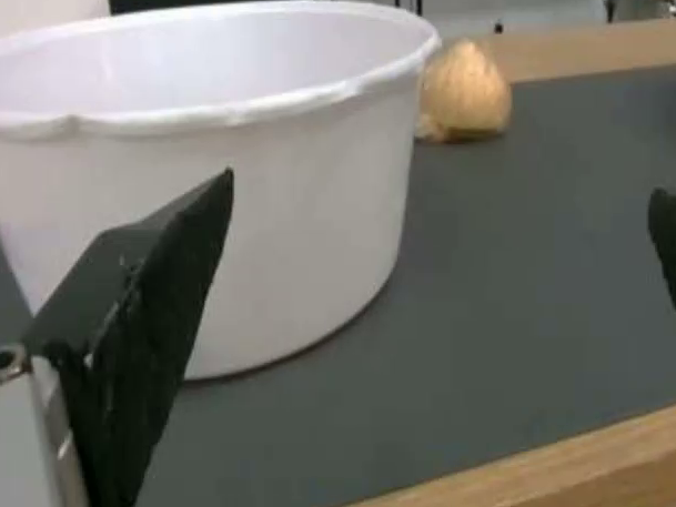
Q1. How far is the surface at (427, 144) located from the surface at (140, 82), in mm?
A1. 206mm

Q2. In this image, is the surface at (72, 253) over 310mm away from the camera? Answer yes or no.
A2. No

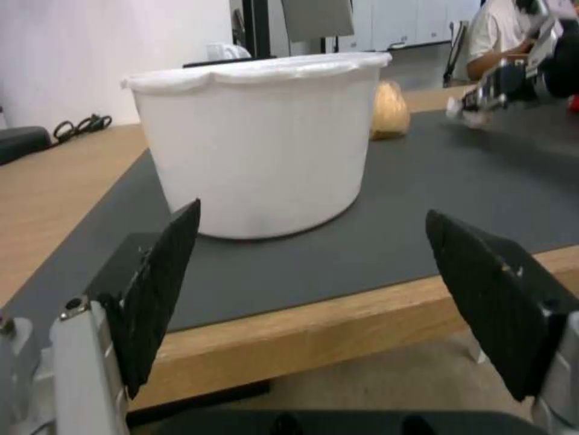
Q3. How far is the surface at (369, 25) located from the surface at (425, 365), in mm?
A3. 2385mm

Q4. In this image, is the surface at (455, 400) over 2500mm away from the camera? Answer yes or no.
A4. No

